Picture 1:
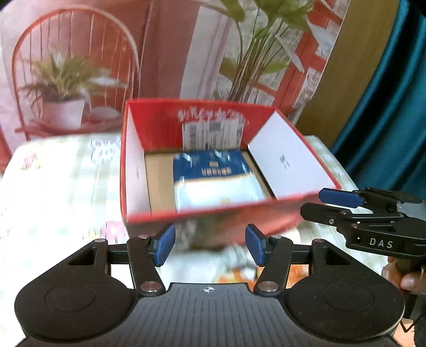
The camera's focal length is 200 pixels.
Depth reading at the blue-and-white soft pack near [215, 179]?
341 mm

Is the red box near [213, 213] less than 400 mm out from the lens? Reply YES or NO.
YES

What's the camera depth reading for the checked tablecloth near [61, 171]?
310 mm

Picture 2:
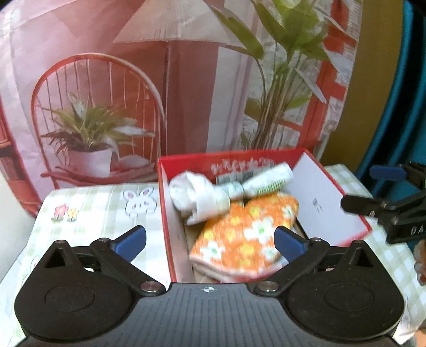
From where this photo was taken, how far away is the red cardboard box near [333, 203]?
300 mm

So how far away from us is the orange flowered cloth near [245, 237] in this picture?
286 mm

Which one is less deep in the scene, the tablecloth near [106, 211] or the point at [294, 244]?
The point at [294, 244]

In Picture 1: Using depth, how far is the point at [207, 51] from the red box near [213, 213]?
394 mm

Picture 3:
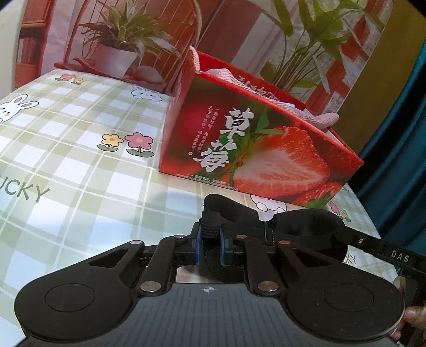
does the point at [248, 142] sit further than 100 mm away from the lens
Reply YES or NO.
YES

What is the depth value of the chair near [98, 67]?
454 mm

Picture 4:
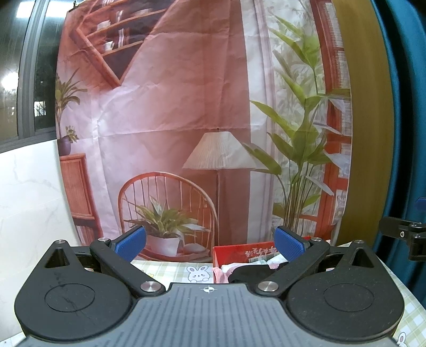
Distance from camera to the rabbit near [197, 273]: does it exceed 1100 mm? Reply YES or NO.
NO

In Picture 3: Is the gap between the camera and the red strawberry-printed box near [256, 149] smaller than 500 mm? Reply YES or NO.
YES

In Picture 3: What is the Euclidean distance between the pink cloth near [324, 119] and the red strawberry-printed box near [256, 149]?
221 mm

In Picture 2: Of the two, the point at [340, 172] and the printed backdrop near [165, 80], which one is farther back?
The point at [340, 172]

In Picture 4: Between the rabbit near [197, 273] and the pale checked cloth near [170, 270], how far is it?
94 mm

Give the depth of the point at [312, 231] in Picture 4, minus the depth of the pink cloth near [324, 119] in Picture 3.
345 mm

